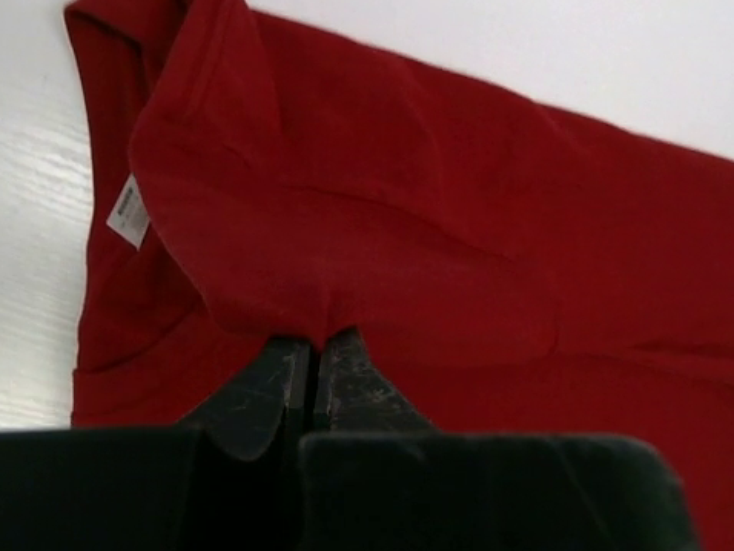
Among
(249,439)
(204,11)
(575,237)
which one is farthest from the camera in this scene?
(575,237)

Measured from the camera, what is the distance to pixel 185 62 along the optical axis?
237 mm

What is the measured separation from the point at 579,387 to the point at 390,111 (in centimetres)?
18.2

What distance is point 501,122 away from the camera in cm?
31.1

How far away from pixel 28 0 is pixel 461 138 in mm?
210

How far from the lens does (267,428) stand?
77 millimetres

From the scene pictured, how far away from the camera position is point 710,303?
358 millimetres

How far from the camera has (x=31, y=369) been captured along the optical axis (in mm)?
262

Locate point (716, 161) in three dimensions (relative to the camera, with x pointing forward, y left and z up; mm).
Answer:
(360, -209, 68)

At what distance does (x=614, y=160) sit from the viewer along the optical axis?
0.335m

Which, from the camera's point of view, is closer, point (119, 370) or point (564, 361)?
point (119, 370)

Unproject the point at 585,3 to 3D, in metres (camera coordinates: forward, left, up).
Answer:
(0.333, -0.122, 0.152)

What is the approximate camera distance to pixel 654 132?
0.351 meters

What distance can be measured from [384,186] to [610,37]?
0.169m

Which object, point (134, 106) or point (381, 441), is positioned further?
point (134, 106)

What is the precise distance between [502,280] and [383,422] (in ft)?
0.782

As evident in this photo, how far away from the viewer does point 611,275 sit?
1.102 ft

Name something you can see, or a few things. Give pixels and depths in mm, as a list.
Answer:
- small white label (129, 211): 248 mm
- dark red cloth t-shirt (467, 261): 301 mm
